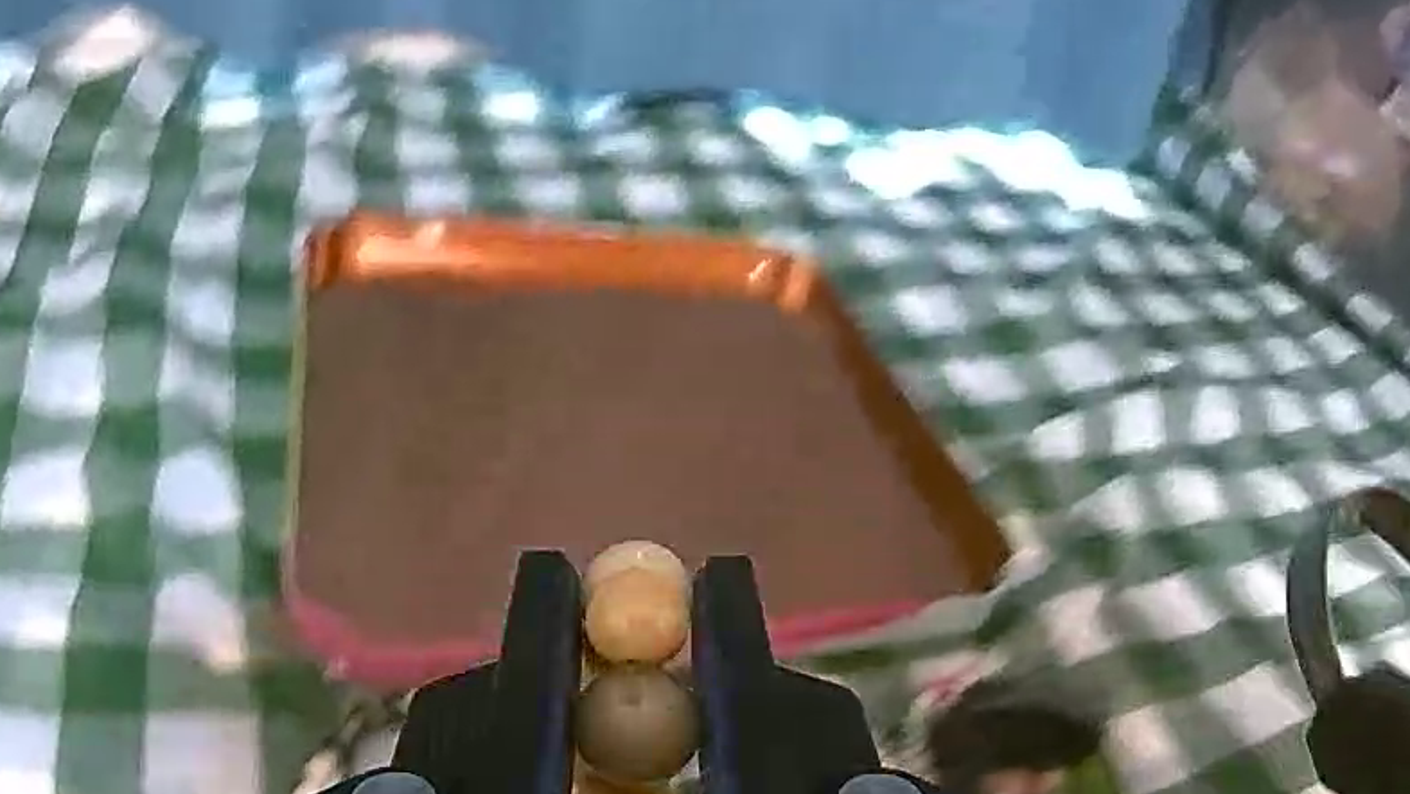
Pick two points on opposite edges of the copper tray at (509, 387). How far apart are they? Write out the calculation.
Real size ≈ 25.8 cm
Opposite edges: (291, 447), (958, 471)
Size in the image = sqrt((958 - 291)^2 + (471 - 447)^2) = 667 px
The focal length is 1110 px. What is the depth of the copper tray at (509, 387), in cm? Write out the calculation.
Depth = focal length * real size / size in the image = 1110 * 25.8 / 667 = 42.9 cm
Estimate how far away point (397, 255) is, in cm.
51.0
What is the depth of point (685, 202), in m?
0.606
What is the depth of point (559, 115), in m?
0.688
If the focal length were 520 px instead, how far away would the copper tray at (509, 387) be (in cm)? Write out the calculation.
Depth = focal length * real size / size in the image = 520 * 25.8 / 667 = 20.1 cm
